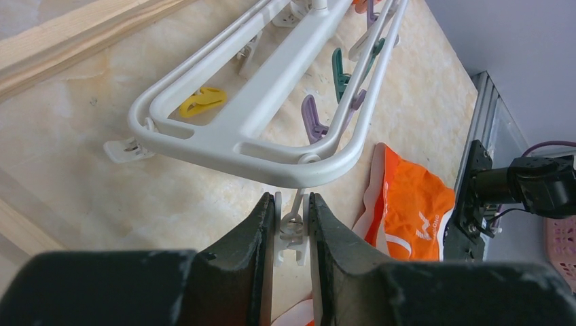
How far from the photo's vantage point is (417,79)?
1.601 ft

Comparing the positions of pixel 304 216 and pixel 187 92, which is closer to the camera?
pixel 304 216

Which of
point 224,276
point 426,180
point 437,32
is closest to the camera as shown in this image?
point 224,276

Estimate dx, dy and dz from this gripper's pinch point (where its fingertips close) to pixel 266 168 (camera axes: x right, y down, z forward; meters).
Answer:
(-0.012, -0.017, -0.016)

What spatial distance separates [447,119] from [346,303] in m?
0.553

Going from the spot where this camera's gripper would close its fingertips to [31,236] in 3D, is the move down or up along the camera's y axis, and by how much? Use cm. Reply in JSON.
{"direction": "down", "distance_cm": 2.2}

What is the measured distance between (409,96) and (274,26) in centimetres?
25.3

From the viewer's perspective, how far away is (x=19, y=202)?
0.583ft

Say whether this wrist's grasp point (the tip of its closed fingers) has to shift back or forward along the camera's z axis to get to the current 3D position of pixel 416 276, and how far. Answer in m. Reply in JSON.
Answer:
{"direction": "back", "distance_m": 0.116}

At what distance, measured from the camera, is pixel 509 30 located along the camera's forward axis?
1.955 ft

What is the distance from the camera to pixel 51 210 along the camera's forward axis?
186mm

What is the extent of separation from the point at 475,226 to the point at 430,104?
0.734ft

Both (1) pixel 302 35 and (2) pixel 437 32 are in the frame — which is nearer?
(1) pixel 302 35

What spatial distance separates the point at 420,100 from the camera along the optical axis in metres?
0.483

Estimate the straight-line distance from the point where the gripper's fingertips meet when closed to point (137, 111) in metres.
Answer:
0.105

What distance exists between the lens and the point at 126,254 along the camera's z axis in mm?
34

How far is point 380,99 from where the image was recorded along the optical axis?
16.36 inches

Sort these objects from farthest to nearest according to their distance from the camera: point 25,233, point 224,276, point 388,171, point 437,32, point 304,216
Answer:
1. point 437,32
2. point 388,171
3. point 25,233
4. point 304,216
5. point 224,276

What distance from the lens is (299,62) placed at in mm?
209

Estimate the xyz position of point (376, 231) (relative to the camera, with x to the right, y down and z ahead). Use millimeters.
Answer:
(96, 79, 337)

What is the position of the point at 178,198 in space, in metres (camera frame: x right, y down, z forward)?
(-0.091, 0.028, 0.233)

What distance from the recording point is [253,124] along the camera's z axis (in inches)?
6.43

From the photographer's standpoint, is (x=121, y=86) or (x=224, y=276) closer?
(x=224, y=276)

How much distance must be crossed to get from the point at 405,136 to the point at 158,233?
0.361 metres

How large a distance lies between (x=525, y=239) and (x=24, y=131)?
0.841 metres

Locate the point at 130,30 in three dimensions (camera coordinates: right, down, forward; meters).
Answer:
(-0.126, -0.103, 0.226)

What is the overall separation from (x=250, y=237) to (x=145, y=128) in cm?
11.1
